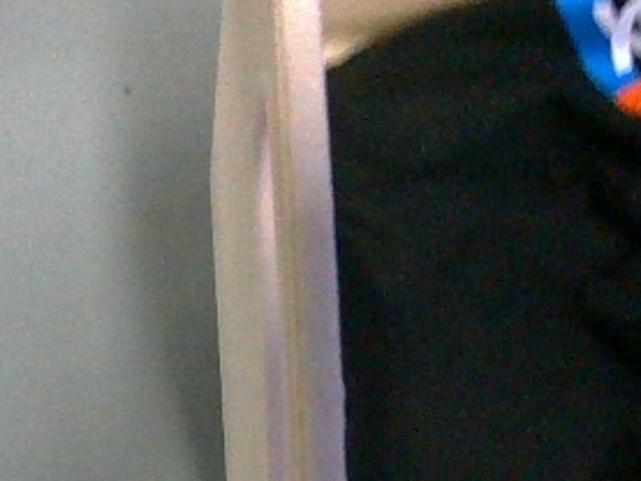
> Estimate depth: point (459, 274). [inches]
11.5 in
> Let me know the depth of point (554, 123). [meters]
0.304 m
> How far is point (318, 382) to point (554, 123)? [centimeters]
24.6 cm
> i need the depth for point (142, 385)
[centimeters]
36.0 cm
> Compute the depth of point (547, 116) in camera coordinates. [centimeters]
30.2 cm
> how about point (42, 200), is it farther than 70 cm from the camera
No
